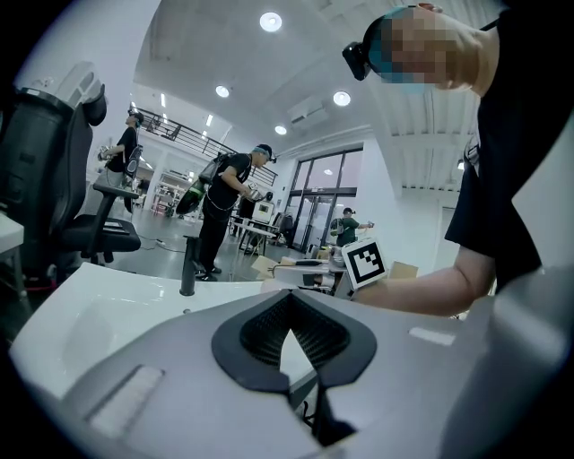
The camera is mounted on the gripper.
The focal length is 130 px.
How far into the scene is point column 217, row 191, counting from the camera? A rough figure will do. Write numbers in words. Four feet
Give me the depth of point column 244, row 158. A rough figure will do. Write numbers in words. Four feet
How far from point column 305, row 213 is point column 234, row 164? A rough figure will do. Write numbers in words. Fifteen feet
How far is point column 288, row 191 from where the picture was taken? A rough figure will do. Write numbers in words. Twenty-one feet
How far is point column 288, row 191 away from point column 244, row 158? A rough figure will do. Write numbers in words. Seventeen feet
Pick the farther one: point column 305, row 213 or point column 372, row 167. Point column 305, row 213
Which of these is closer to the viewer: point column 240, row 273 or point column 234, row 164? Point column 234, row 164
